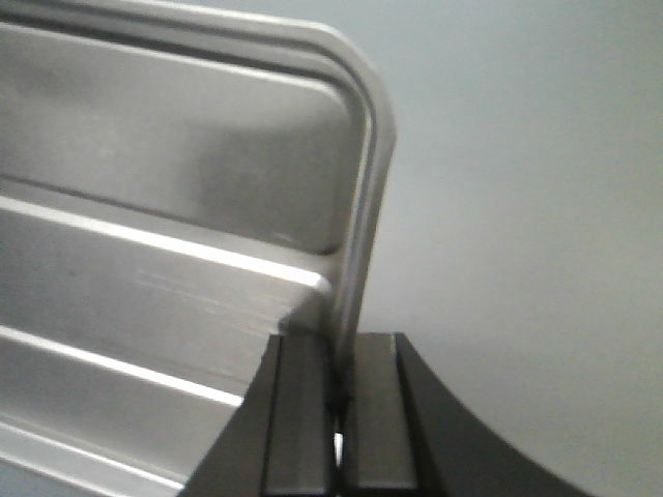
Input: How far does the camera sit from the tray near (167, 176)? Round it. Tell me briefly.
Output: In this image, the depth of the tray near (167, 176) is roughly 5in.
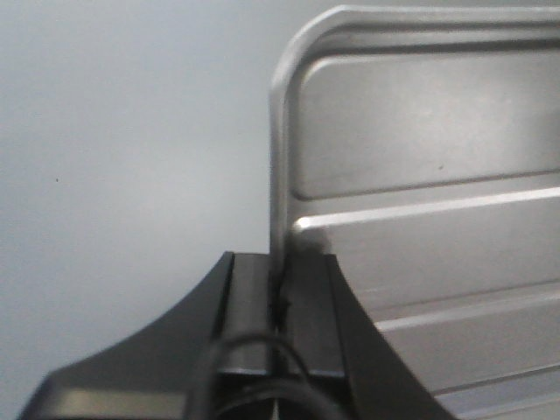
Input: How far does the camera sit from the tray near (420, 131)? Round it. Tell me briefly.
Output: In this image, the depth of the tray near (420, 131) is roughly 5in.
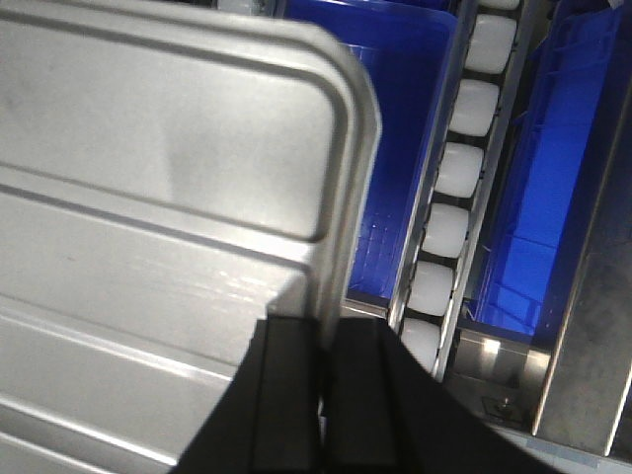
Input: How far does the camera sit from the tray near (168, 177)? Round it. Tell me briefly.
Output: In this image, the depth of the tray near (168, 177) is roughly 5in.
